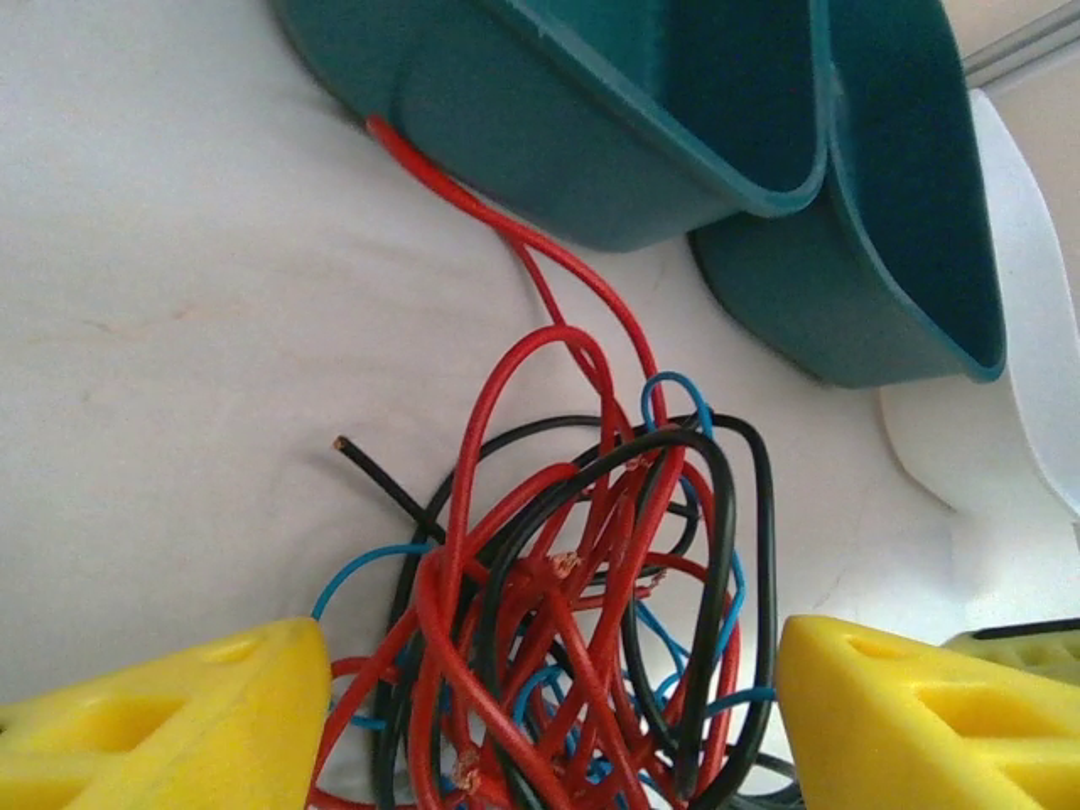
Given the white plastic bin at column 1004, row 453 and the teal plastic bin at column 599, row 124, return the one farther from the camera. white plastic bin
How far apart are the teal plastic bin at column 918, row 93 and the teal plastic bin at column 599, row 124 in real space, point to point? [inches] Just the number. 12.5
